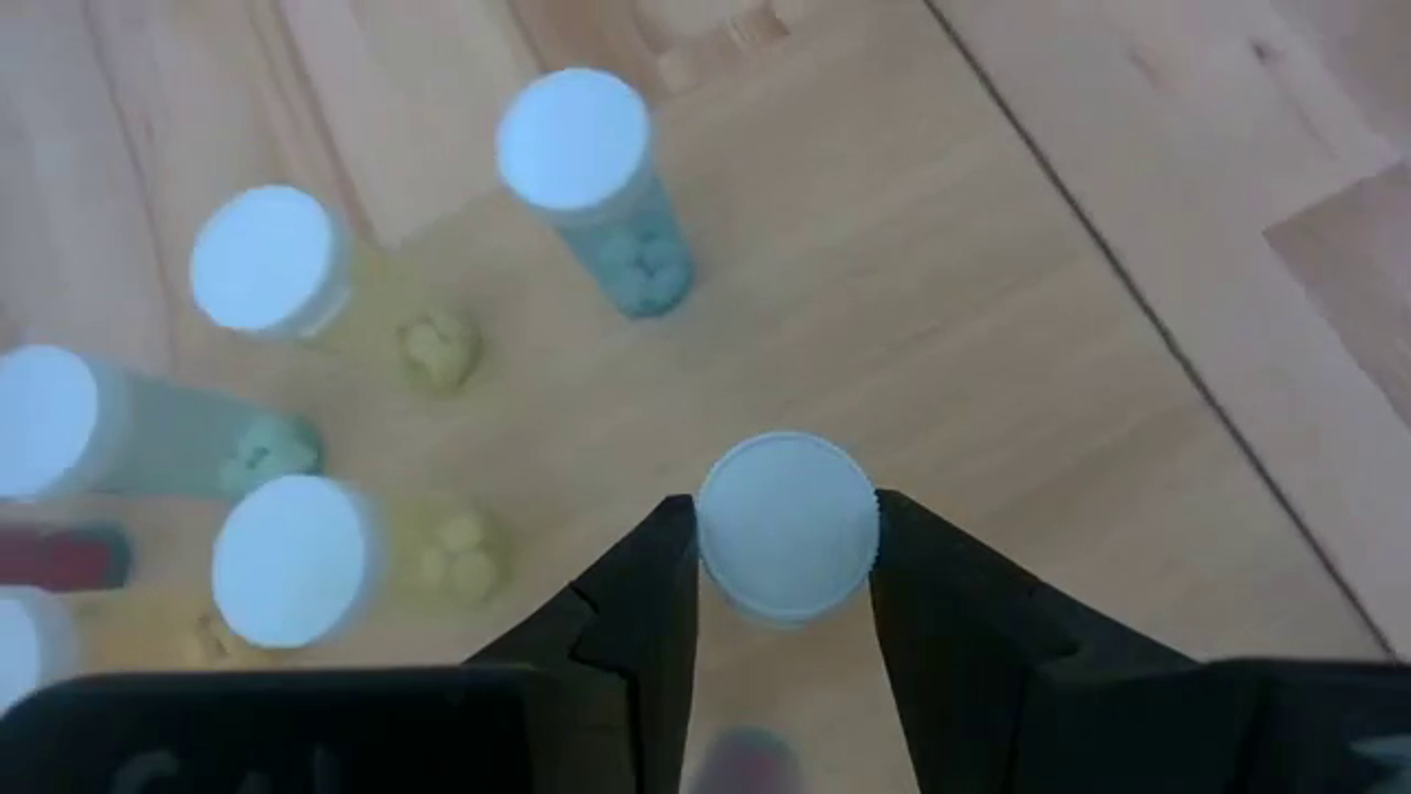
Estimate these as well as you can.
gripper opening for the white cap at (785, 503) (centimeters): 2.6
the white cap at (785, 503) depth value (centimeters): 10.1
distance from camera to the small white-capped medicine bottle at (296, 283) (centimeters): 11.9
